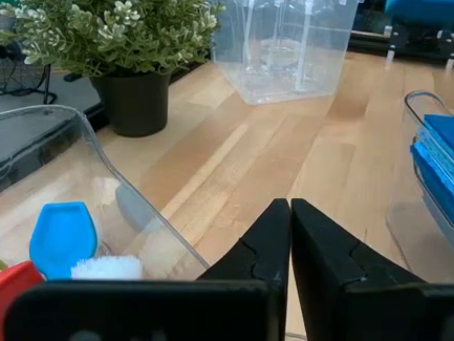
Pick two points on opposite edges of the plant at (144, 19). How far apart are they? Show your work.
Actual size ≈ 17.4 cm
Edge pixels: (17, 19), (216, 19)
Size in pixels = 216 − 17 = 199 px
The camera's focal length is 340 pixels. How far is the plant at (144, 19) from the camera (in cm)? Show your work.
Distance from the camera = focal length × actual size / size in pixels = 340 × 17.4 / 199 = 29.7 cm
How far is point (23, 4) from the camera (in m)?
0.289
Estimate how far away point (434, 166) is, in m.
0.203
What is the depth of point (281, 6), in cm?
39.9
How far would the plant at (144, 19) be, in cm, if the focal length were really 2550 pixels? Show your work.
Distance from the camera = focal length × actual size / size in pixels = 2550 × 17.4 / 199 = 223.0 cm
